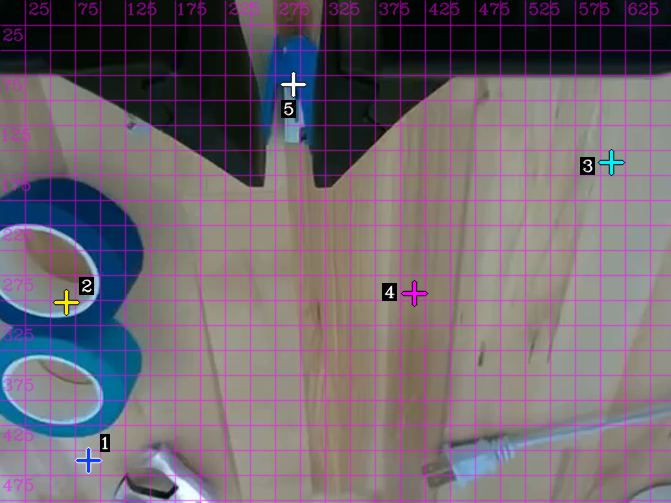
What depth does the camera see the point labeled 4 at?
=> About 8.5in.
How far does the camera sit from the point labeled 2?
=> About 7.4in.
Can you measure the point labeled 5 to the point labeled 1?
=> About 9.6in.
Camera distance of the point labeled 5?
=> About 6.0in.
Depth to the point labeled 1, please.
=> About 10.2in.
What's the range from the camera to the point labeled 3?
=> About 7.5in.
